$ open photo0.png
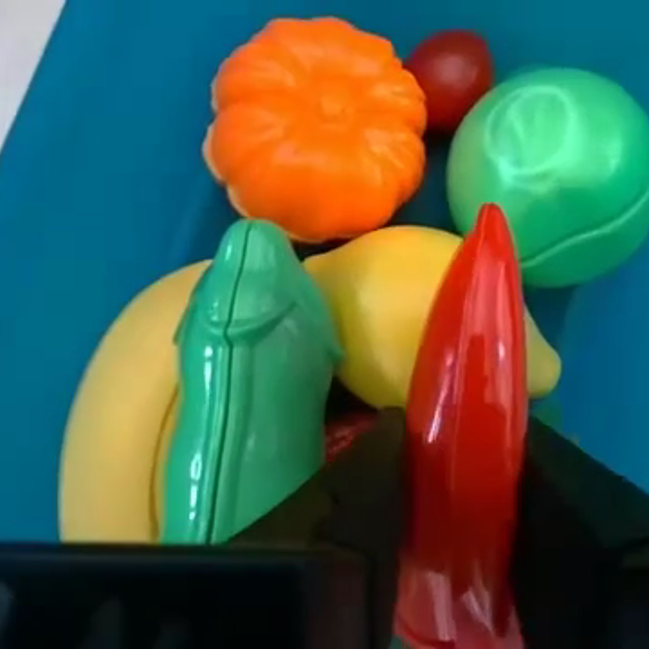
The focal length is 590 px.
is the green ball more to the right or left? right
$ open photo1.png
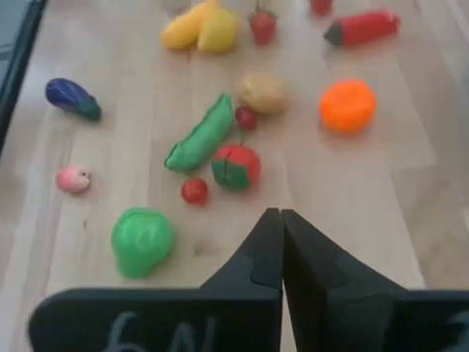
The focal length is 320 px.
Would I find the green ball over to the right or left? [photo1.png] left
